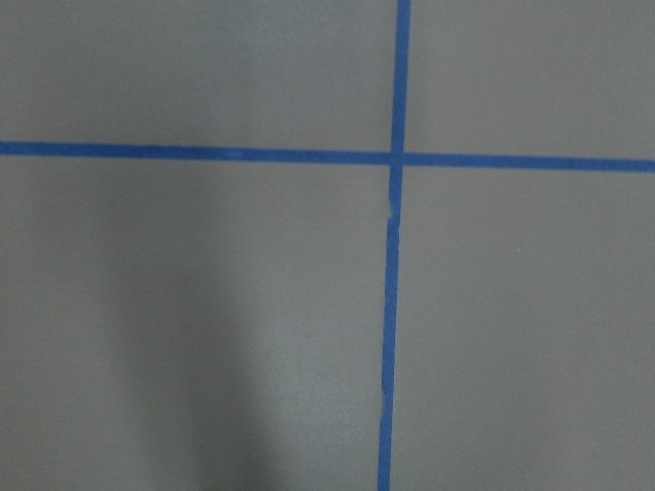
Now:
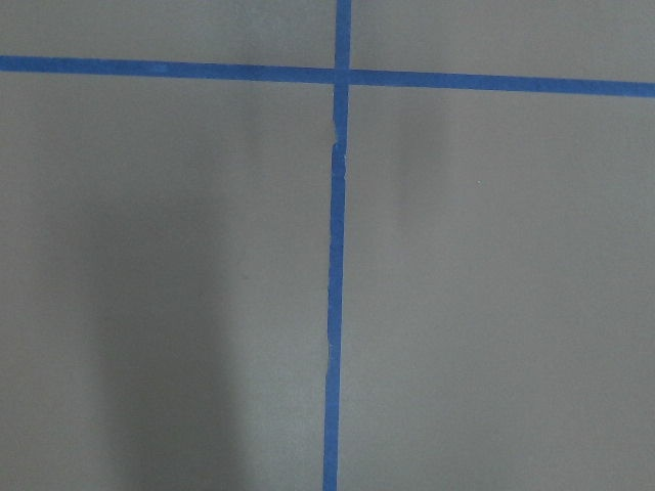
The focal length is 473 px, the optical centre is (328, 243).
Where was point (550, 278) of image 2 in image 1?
[578, 334]
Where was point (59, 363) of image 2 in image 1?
[145, 414]
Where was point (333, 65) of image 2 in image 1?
[389, 150]
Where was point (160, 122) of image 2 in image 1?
[235, 201]
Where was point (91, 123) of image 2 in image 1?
[174, 202]
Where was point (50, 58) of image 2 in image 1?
[138, 146]
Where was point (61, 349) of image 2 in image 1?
[147, 401]
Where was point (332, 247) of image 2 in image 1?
[386, 308]
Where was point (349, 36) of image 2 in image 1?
[403, 123]
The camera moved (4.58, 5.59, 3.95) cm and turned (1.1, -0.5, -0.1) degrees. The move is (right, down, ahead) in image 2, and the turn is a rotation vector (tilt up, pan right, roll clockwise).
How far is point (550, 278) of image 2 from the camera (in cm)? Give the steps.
In image 1: (578, 334)
Lens distortion: small
Corrected for the turn = (578, 334) rotated by (-1.1, 0.5, 0.1) degrees = (584, 344)
Disparity in y = 344 - 278 = 66 px
Pixels from centre = 344 - 243 = 101 px
Depth = (focal length × move down - pixels from centre × move ahead) / disparity = (473 × 5.59 - 101 × 3.95) / 66 = (2644.07 - 398.95) / 66 = 2245.12 / 66 = 34.0 cm
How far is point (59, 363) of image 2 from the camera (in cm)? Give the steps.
In image 1: (145, 414)
Lens distortion: small
Corrected for the turn = (145, 414) rotated by (-1.1, 0.5, 0.1) degrees = (148, 423)
Disparity in x = 148 - 59 = 89 px
Pixels from centre = 148 - 328 = -180 px
Depth = (focal length × move right - pixels from centre × move ahead) / disparity = (473 × 4.58 - (-180) × 3.95) / 89 = (2166.34 - (-711)) / 89 = 2877.34 / 89 = 32.3 cm
